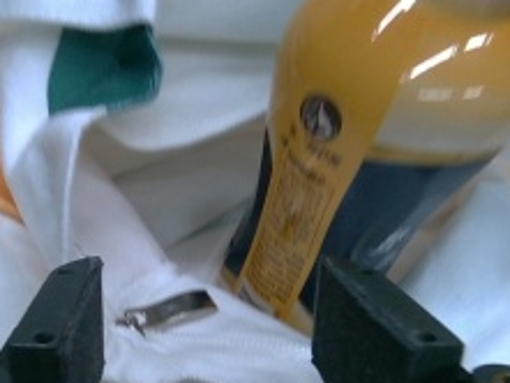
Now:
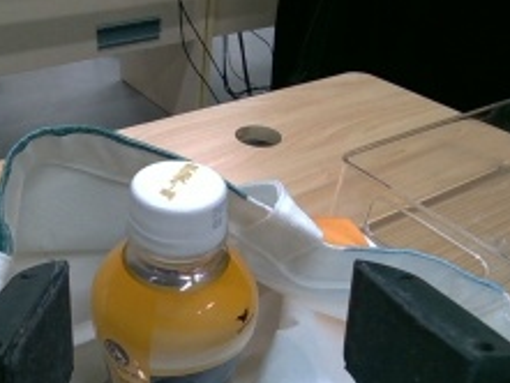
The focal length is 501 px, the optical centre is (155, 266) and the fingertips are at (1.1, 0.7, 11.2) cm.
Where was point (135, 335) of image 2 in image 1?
[367, 85]
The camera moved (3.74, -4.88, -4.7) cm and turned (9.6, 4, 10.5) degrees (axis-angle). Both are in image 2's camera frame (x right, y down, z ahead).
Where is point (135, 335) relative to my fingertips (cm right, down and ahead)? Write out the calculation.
Match in image 1: (367, 85)
Lens distortion: small
Corrected for the turn = (367, 85) rotated by (-9.6, -4, -10.5) degrees = (292, 149)
Disparity in y = 149 - 335 = -186 px
Pixels from centre = 149 - 266 = -117 px
Depth = (focal length * move down - pixels from centre * move ahead) / disparity = (501 * (-4.88) - (-117) * (-4.7)) / (-186) = (-2444.88 - 549.9) / (-186) = -2994.78 / (-186) = 16.1 cm
Right of the camera = (x - centre x) * depth / focal length = (135 - 155) * 16.1 / 501 = -0.6 cm
Down from the camera = (y - centre y) * depth / focal length = (335 - 266) * 16.1 / 501 = 2.2 cm
Offset = (right, down, depth) - fingertips = (-0.6, 2.2, 16.1) - (1.1, 0.7, 11.2) = (-1.7, 1.5, 4.9) cm
Is that point where the fingertips would close? no
